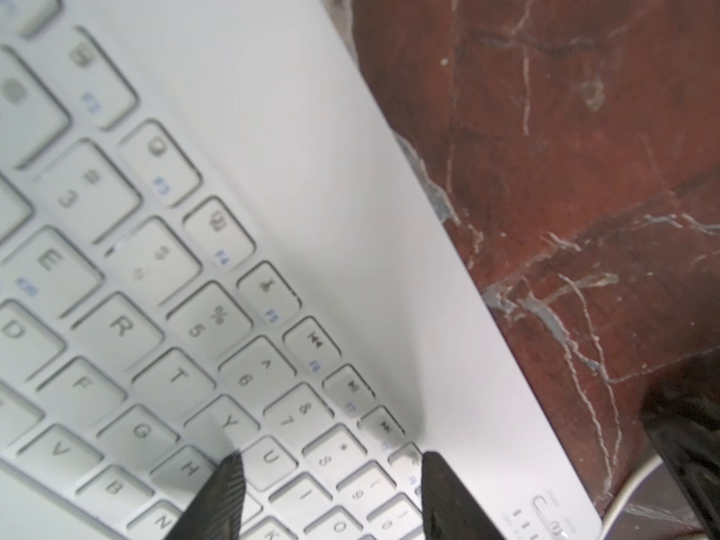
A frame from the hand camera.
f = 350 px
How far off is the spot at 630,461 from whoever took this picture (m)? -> 0.136 m
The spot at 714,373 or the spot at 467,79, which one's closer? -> The spot at 467,79
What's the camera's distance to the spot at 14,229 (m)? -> 0.062 m
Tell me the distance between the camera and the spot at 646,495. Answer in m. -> 0.146 m
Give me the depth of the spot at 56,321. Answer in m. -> 0.068 m
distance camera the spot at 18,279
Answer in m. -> 0.064 m
